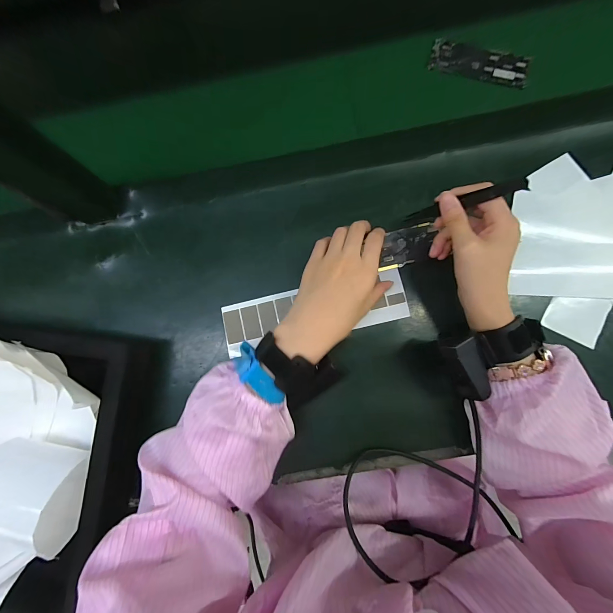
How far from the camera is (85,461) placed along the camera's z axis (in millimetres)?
310

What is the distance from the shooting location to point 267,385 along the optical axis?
26.5 centimetres

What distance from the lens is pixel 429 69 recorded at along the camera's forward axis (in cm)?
39.3

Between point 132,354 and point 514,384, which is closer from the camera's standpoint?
point 514,384

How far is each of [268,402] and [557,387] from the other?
250 millimetres

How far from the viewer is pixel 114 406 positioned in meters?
0.319

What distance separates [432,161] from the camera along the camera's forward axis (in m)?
0.369

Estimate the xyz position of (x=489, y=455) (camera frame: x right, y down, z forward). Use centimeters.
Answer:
(18.8, 15.3, 30.7)

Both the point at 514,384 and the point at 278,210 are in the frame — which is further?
the point at 278,210

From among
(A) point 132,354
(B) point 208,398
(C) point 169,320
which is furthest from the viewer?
(C) point 169,320

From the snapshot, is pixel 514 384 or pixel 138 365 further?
pixel 138 365

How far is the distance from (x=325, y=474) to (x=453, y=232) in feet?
0.955

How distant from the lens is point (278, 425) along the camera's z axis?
286mm

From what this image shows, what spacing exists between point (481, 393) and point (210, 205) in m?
0.375

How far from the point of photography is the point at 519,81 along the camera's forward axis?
14.79 inches

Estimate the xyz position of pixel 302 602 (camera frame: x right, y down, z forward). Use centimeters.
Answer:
(-0.3, 20.4, 20.6)

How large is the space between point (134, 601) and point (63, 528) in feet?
0.590

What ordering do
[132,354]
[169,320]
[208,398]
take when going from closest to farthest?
[208,398] → [132,354] → [169,320]

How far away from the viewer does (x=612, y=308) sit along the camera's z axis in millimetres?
332

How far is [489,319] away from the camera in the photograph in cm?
27.9

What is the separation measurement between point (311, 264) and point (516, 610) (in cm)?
29.1

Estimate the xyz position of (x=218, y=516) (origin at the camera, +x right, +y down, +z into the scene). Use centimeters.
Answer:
(-7.4, 17.7, 25.3)

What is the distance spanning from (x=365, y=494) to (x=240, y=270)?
1.084 ft
